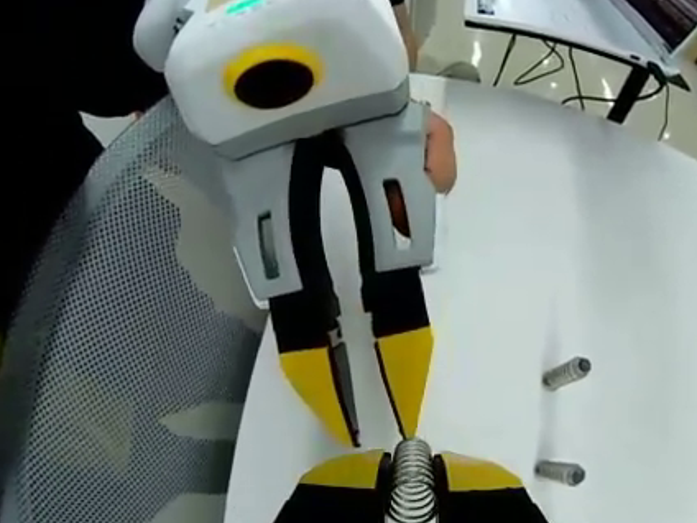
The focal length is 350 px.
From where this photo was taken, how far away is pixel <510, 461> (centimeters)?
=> Maybe 20.7 centimeters.
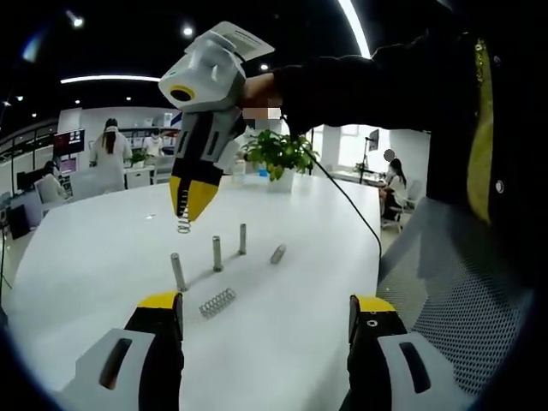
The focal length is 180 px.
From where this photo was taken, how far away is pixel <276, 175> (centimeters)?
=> Maybe 87.9 centimeters.
